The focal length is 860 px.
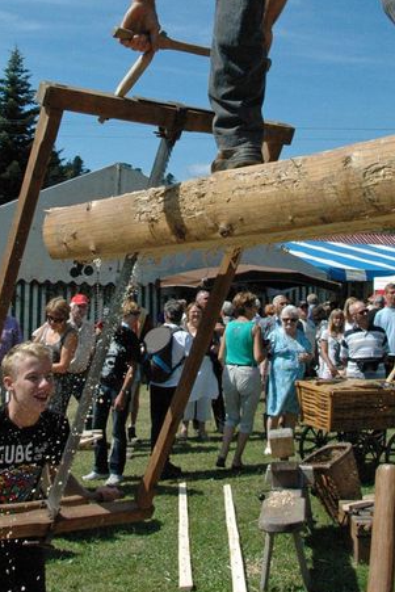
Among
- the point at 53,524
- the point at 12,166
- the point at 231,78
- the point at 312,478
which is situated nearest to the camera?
the point at 231,78

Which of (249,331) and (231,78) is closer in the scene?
(231,78)

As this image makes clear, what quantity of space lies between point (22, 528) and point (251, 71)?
187 cm

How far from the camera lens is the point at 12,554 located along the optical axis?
12.8 feet

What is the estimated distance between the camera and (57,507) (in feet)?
10.9

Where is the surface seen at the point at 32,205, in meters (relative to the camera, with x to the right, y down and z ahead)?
(-0.60, -0.33, 3.11)

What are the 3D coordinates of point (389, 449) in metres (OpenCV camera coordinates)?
(2.20, 1.76, 10.04)

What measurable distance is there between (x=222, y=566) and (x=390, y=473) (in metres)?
3.89

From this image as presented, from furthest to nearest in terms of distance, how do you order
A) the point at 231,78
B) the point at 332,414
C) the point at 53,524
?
the point at 332,414
the point at 53,524
the point at 231,78

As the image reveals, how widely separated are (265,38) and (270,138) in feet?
1.84

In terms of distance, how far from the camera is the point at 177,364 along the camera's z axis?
9902mm

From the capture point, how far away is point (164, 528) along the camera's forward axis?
306 inches

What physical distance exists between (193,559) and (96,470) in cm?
301

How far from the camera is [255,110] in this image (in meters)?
2.75

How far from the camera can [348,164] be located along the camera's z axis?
2.10 m

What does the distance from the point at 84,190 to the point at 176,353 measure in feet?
41.1

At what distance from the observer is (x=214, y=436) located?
13.1 meters

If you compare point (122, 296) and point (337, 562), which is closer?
point (122, 296)

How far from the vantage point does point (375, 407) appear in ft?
30.7

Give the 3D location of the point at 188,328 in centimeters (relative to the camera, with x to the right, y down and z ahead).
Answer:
(-13, 45, 1204)

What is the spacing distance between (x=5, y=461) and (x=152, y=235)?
60.4 inches

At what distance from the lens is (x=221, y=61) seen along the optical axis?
106 inches

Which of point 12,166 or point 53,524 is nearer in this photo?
point 53,524
